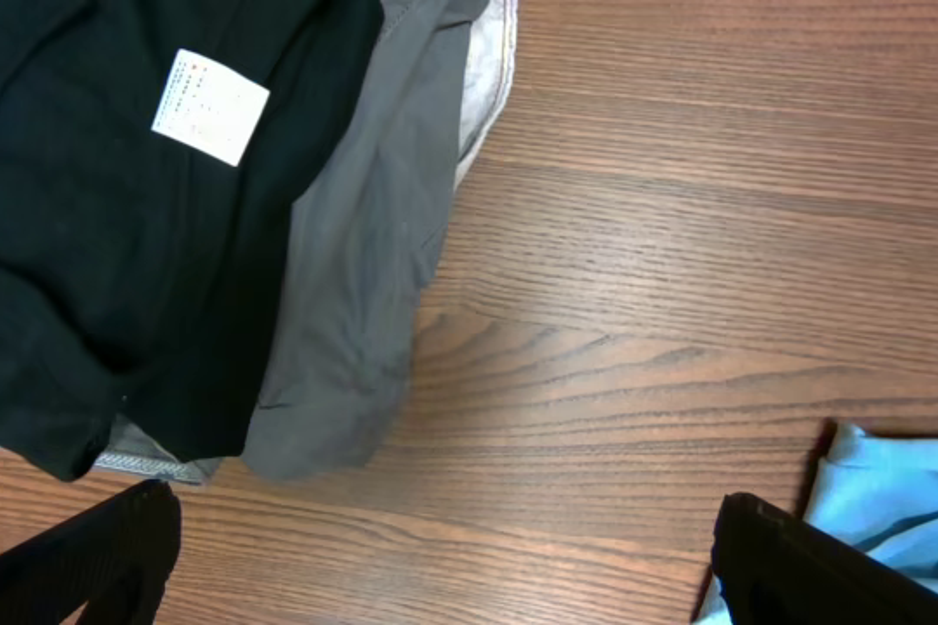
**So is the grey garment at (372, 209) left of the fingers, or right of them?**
Left

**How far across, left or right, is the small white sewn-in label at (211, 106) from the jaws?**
Left 73 mm

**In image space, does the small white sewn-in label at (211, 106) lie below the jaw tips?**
No

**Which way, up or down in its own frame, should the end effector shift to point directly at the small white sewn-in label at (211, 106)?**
Up

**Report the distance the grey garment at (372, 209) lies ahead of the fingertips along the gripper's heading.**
161 mm

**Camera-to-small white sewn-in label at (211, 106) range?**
174 mm

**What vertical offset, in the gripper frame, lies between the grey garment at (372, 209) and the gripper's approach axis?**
Up 7 mm

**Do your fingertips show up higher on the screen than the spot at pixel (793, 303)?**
No

